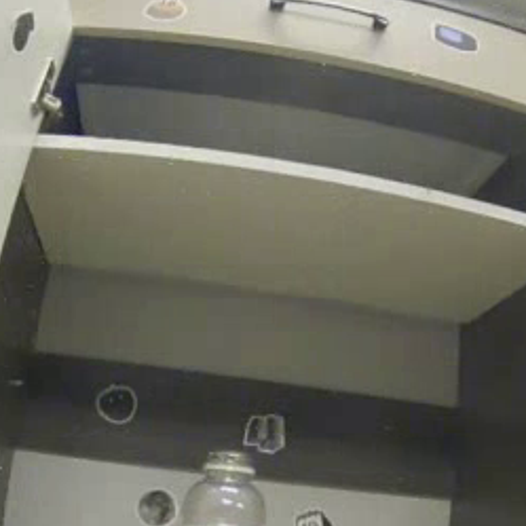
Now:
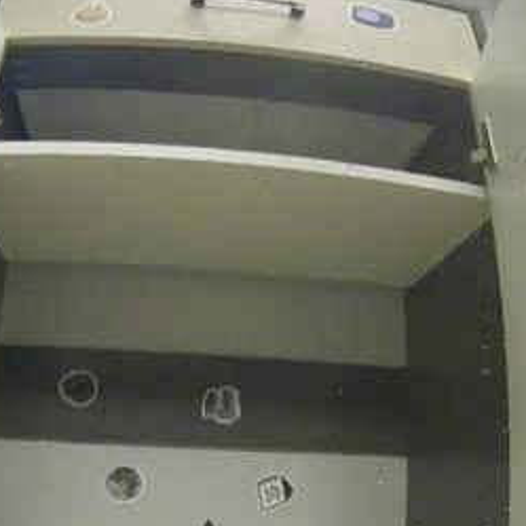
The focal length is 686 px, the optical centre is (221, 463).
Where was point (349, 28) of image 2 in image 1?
[432, 47]
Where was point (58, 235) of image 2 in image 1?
[109, 241]
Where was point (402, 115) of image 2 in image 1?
[476, 142]
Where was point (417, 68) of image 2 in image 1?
[499, 94]
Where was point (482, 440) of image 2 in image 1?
out of view
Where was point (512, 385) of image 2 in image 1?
out of view
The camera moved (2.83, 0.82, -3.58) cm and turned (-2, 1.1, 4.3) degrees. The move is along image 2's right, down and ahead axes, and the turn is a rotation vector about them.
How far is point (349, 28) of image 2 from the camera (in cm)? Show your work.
In image 1: (432, 47)
Lens distortion: too large to triangulate
Depth ≈ 55.3 cm
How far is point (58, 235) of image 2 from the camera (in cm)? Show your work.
In image 1: (109, 241)
Lens distortion: too large to triangulate
Depth ≈ 64.6 cm
